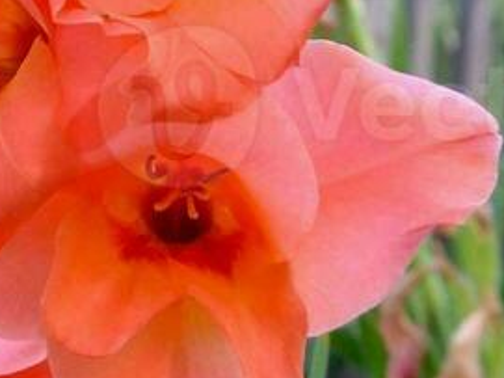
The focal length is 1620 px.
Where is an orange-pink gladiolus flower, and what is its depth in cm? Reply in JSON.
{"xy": [231, 254], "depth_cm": 31.1}
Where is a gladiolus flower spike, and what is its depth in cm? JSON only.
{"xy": [106, 92], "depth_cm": 29.5}
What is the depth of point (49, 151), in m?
0.299
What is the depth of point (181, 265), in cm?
30.9
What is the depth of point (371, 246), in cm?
31.4
